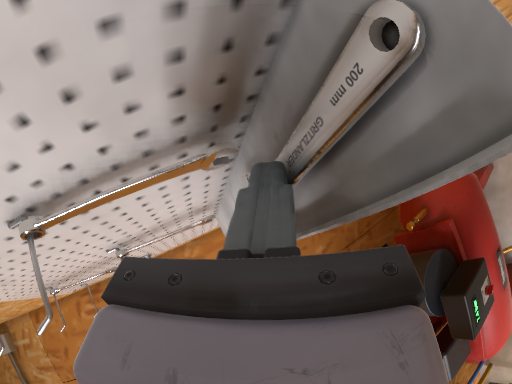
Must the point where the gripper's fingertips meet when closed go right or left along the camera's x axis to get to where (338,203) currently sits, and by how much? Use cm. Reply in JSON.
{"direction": "right", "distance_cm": 3.7}

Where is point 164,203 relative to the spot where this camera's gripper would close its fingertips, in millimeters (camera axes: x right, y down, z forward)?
(-117, 20, 114)

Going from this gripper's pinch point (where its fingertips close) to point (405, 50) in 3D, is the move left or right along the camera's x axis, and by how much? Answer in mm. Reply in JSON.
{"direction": "right", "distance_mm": 35}

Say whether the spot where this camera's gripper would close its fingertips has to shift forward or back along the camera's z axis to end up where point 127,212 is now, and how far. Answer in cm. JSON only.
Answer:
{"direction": "forward", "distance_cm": 7.7}

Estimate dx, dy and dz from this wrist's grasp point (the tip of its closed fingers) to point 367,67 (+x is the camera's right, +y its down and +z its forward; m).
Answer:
(0.029, -0.036, -0.085)

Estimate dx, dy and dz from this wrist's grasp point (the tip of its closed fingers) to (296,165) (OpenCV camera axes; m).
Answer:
(0.013, -0.008, -0.020)

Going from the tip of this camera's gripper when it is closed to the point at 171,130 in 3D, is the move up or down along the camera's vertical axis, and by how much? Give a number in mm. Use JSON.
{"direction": "up", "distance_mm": 32}

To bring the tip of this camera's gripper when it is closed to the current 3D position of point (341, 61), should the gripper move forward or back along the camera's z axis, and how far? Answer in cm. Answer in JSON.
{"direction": "back", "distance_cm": 7.6}

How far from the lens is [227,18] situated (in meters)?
0.082

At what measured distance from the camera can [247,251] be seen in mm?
83

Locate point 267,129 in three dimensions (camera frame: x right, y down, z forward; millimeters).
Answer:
(8, -45, 167)

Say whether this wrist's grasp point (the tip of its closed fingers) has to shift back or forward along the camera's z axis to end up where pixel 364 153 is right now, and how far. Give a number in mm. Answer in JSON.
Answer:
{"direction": "back", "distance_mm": 56}

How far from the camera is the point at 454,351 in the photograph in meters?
0.543

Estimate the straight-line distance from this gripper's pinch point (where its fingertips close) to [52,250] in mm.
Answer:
259

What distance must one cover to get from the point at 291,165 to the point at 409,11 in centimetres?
10.2

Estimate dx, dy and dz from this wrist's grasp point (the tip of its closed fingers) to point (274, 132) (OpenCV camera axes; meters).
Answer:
(0.003, -0.034, 0.007)

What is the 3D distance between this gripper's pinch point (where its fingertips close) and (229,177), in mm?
156

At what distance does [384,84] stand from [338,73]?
0.020m

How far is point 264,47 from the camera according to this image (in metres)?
0.111

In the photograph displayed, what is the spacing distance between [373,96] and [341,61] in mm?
18
